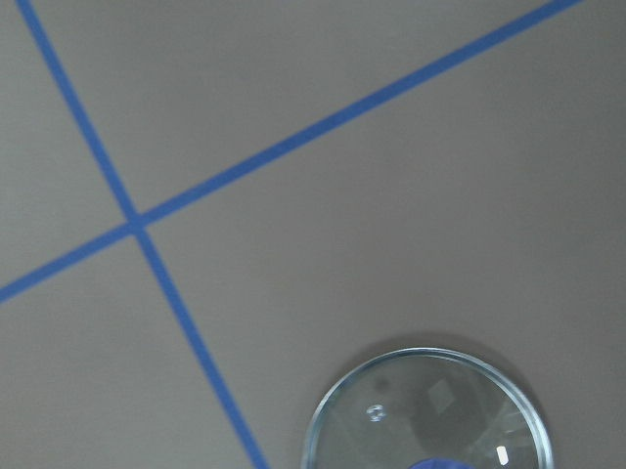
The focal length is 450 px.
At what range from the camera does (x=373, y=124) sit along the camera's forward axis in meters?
0.333

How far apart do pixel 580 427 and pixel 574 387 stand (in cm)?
2.9

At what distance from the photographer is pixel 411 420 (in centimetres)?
32.2

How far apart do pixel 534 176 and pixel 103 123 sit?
32.0 cm

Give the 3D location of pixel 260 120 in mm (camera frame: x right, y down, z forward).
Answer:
(-39, -86, 336)

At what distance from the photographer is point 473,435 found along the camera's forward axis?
321 millimetres

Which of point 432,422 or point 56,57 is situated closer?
point 432,422

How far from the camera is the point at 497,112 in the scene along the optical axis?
0.330m

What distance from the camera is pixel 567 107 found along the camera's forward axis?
32.8 centimetres

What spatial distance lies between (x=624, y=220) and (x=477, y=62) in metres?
0.155

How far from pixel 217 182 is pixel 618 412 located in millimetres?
334

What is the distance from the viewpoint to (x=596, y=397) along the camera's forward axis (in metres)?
0.323

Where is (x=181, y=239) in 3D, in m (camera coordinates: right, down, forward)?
(-0.098, 0.003, 0.337)

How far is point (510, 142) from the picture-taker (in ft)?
1.080

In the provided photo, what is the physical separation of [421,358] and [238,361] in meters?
0.132

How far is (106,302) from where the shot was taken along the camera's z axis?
338mm

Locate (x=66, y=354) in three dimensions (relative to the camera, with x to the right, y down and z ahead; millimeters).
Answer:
(-184, 88, 338)

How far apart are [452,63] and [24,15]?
0.324m

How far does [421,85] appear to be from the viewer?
332 mm

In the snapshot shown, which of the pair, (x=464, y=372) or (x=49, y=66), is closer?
(x=464, y=372)
